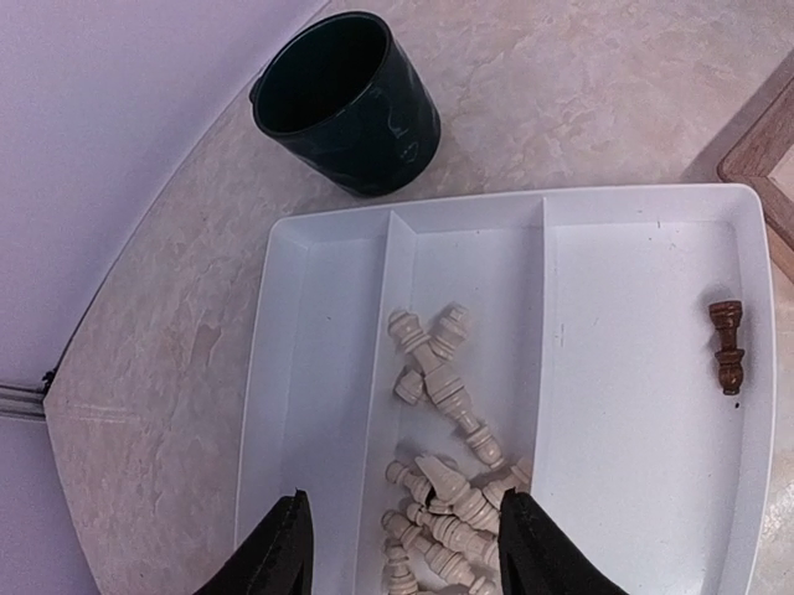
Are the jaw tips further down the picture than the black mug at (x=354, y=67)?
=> Yes.
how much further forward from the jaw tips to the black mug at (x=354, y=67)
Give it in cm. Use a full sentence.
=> Along the gripper's pointing direction, the black mug at (x=354, y=67) lies ahead of the fingertips by 22.4 centimetres.
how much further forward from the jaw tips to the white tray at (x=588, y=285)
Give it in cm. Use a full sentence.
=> Along the gripper's pointing direction, the white tray at (x=588, y=285) lies ahead of the fingertips by 12.3 centimetres.
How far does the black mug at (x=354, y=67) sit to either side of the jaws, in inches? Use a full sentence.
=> The left/right displacement of the black mug at (x=354, y=67) relative to the tool tip is 1.1 inches left.
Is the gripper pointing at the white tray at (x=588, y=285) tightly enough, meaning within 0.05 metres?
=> No.
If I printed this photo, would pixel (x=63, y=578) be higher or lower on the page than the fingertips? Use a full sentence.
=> Pixel (x=63, y=578) is lower in the photo.
